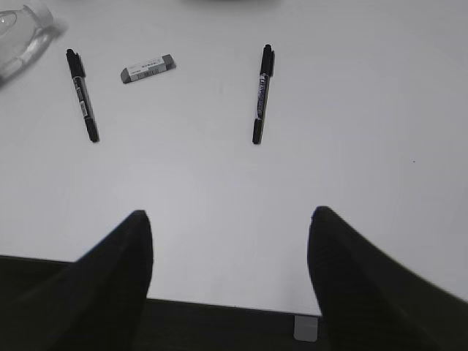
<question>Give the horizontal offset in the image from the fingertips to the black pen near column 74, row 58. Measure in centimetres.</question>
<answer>About 18.3 centimetres to the left.</answer>
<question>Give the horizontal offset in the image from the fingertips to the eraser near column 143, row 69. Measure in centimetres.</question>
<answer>About 9.7 centimetres to the left.</answer>
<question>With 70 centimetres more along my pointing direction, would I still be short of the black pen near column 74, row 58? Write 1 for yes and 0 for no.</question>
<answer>0</answer>
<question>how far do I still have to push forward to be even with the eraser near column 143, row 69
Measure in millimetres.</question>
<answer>334 millimetres in the pointing direction.</answer>
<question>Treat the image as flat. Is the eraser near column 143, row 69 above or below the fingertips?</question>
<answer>The eraser near column 143, row 69 appears above the fingertips in the image.</answer>
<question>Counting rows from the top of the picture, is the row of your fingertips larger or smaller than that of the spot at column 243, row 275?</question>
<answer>The row number is smaller for the fingertips.</answer>
